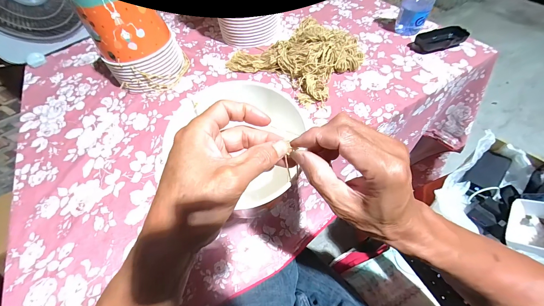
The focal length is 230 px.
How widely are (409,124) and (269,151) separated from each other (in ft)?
1.50

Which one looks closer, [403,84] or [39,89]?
[403,84]

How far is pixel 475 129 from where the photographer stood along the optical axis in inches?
53.58

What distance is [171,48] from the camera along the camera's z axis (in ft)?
1.75

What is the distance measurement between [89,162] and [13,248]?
0.16m

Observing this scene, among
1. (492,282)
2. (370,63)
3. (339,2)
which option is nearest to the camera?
(492,282)

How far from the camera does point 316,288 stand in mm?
441

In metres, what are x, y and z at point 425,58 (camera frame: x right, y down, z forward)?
(0.349, -0.216, 0.523)

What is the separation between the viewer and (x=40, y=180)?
0.42 m

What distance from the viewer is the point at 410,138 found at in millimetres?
562

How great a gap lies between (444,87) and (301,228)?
423 millimetres

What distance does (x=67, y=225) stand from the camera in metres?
0.36

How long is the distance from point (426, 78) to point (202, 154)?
20.39 inches

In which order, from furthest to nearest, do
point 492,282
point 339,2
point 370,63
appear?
1. point 339,2
2. point 370,63
3. point 492,282

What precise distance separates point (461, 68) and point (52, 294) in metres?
0.83

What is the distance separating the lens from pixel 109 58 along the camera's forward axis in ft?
1.58

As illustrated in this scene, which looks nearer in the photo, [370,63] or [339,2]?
[370,63]

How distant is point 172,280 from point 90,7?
48.9cm

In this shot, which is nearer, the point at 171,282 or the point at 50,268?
the point at 171,282

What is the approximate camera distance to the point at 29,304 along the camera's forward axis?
305 mm

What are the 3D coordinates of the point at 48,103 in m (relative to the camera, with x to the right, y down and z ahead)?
(-0.527, -0.118, 0.543)

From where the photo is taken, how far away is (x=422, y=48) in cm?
52.2

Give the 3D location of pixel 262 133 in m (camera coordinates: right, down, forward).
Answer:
(-0.009, -0.019, 0.219)
